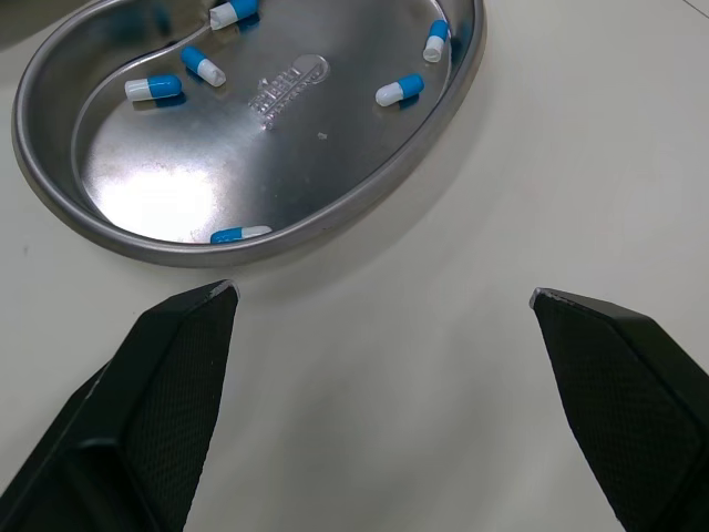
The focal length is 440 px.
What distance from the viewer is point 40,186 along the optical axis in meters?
0.122

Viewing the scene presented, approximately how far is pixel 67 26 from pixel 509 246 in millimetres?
169

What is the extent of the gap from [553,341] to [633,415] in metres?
0.028

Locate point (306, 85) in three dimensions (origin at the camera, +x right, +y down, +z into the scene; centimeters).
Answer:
(-2.0, -7.2, 17.1)

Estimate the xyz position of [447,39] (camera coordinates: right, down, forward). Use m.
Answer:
(0.038, -0.094, 0.177)

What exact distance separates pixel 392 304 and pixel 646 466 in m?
0.087

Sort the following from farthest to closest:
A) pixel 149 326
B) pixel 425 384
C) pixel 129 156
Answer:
1. pixel 129 156
2. pixel 425 384
3. pixel 149 326

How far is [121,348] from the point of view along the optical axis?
0.214 ft

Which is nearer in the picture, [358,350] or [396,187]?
[358,350]

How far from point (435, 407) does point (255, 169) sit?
0.102 m

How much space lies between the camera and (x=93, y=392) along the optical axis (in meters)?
0.058

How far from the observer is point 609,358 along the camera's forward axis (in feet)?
0.238

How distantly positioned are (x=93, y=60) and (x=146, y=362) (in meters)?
0.141

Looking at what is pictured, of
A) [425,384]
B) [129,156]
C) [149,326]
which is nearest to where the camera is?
[149,326]

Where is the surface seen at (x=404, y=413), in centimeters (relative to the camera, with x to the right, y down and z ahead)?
(1.5, 4.3, 12.7)

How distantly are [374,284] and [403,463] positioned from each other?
5.6 centimetres

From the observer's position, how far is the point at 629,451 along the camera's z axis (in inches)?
2.66

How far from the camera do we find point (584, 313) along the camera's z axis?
0.266 ft

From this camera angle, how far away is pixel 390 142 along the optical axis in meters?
0.161

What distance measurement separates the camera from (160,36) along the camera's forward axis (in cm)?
16.4

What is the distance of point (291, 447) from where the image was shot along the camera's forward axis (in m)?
0.116

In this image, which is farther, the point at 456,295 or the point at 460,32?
the point at 460,32
